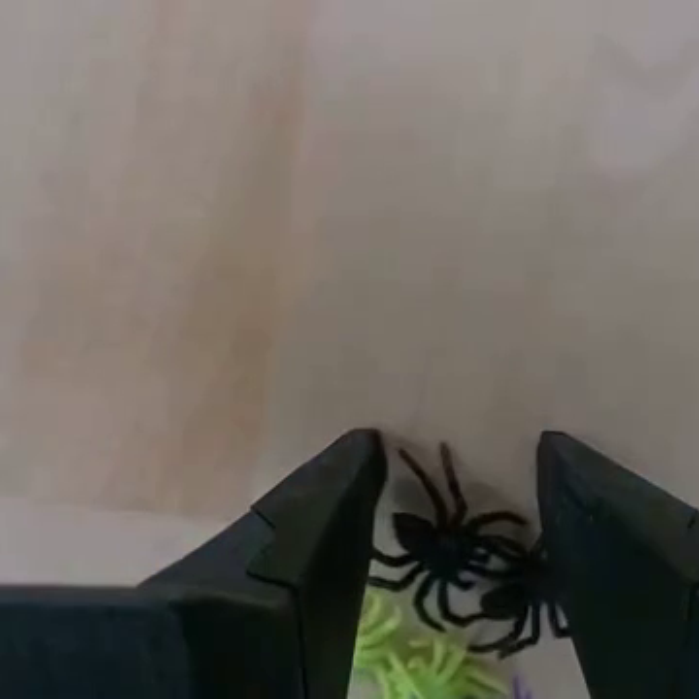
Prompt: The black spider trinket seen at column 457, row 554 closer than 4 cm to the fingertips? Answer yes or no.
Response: Yes.

